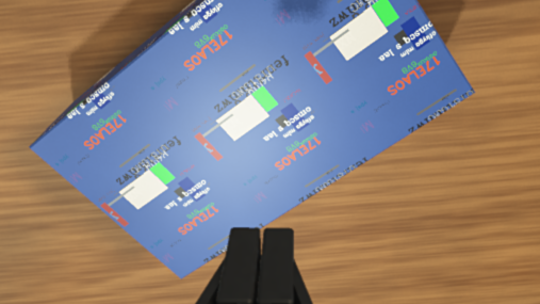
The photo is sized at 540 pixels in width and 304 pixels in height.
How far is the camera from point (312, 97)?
0.644 feet

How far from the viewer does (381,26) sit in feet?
0.595

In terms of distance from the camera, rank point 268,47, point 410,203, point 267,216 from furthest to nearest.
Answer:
point 410,203, point 267,216, point 268,47

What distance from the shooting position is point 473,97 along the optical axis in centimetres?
24.7

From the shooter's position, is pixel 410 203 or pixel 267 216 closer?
pixel 267 216

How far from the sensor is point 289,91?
0.195m

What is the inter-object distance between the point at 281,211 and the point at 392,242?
103 millimetres

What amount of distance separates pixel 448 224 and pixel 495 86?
8.8 cm

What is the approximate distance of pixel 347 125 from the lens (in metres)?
0.202

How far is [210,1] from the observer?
179mm

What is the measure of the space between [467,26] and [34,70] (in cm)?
21.6

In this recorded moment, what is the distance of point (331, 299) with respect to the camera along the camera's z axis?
0.318m

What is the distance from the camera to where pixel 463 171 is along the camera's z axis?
0.269m

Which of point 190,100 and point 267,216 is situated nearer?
point 190,100

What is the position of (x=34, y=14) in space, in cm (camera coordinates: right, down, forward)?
(-11.2, -6.6, 23.3)

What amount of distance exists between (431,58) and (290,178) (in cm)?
7.8

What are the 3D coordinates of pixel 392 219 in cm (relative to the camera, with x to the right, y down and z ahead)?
(7.3, 4.0, 28.6)
